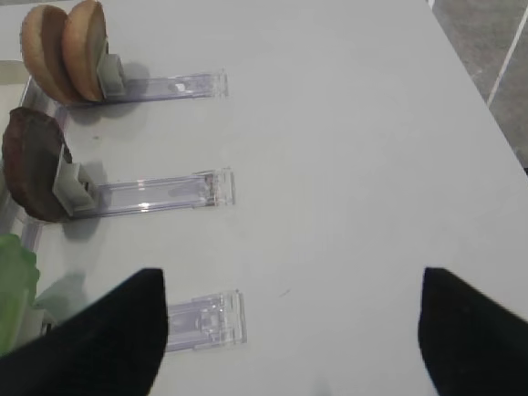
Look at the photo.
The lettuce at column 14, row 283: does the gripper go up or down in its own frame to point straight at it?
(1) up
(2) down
2

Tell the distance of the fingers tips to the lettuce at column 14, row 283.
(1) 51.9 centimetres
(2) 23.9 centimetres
2

